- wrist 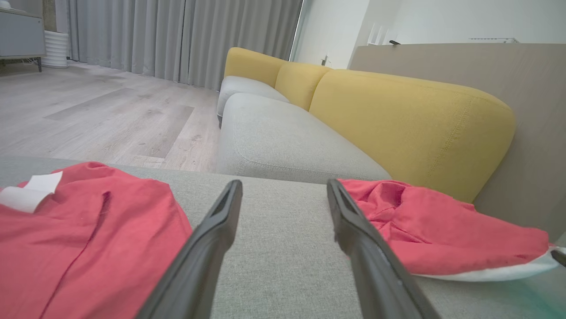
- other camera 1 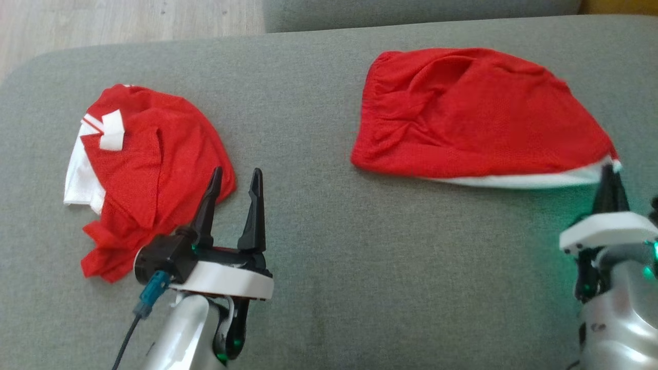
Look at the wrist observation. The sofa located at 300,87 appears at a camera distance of 184.1 cm.
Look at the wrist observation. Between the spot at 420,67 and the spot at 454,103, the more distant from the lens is the spot at 420,67.
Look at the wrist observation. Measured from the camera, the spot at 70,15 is 250.0 cm away.
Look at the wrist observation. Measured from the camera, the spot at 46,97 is 142.7 cm away.
